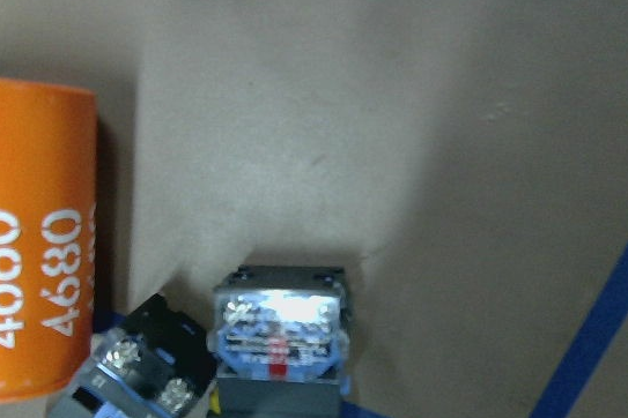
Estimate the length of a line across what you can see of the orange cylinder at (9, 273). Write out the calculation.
Physical span ≈ 7.9 cm
Edge pixels: (9, 80), (9, 401)
Span in the image = 401 - 80 = 321 px
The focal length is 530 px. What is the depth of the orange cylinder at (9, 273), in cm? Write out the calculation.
Distance = focal length * physical span / span in the image = 530 * 7.9 / 321 = 13.0 cm
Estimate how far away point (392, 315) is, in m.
0.162
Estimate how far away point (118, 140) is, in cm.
15.9
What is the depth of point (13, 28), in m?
0.154
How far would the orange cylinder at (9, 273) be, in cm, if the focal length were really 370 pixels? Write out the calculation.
Distance = focal length * physical span / span in the image = 370 * 7.9 / 321 = 9.1 cm
